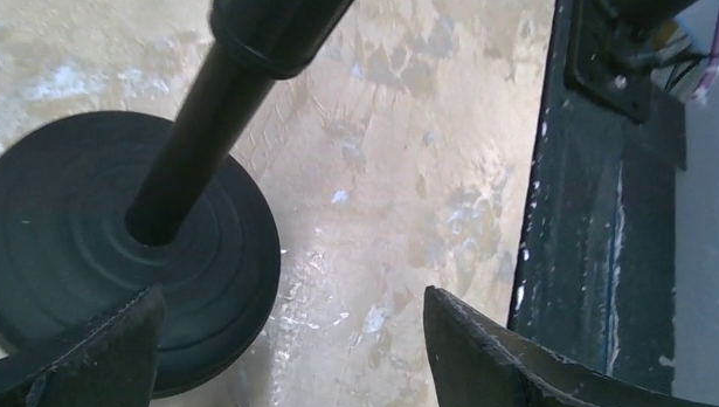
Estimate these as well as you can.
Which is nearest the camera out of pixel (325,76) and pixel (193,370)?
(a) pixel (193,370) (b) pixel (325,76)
a
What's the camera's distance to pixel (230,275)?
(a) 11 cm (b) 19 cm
b
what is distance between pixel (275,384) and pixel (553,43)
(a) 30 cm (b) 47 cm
a
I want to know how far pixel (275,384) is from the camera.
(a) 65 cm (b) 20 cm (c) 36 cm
b
